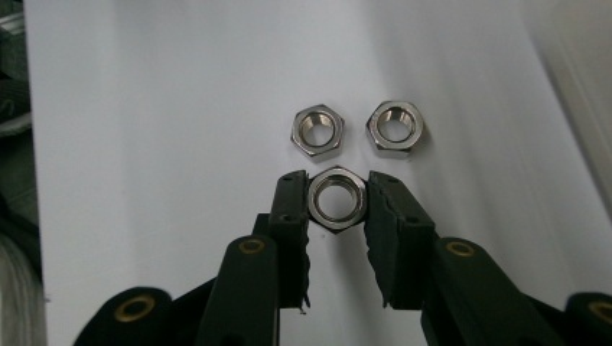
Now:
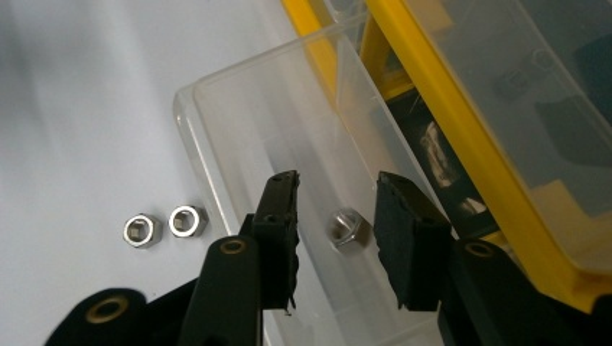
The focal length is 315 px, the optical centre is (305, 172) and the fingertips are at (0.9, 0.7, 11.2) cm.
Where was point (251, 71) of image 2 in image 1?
out of view
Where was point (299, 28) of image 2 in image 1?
out of view
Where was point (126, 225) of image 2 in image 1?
[298, 119]
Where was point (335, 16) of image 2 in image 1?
out of view
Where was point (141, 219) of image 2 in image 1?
[324, 113]
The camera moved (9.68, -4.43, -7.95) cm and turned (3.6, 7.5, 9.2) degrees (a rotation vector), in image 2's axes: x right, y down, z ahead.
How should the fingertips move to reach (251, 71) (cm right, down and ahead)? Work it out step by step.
In image 1: out of view, so can't triangulate
Depth ≈ 14.1 cm
Right of the camera = (x - centre x) × depth / focal length = (251 - 305) × 14.1 / 315 = -2.4 cm
Down from the camera = (y - centre y) × depth / focal length = (71 - 172) × 14.1 / 315 = -4.5 cm
From the fingertips = (right, down, depth) - fingertips = (-2.4, -4.5, 14.1) - (0.9, 0.7, 11.2) = (-3.3, -5.2, 2.9) cm
Would closing now pinch that exact spot? no
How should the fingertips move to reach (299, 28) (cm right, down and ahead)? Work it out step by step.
In image 1: out of view, so can't triangulate
Depth ≈ 22.7 cm
Right of the camera = (x - centre x) × depth / focal length = (299 - 305) × 22.7 / 315 = -0.4 cm
Down from the camera = (y - centre y) × depth / focal length = (28 - 172) × 22.7 / 315 = -10.4 cm
From the fingertips = (right, down, depth) - fingertips = (-0.4, -10.4, 22.7) - (0.9, 0.7, 11.2) = (-1.3, -11.1, 11.5) cm
Would closing now pinch that exact spot? no
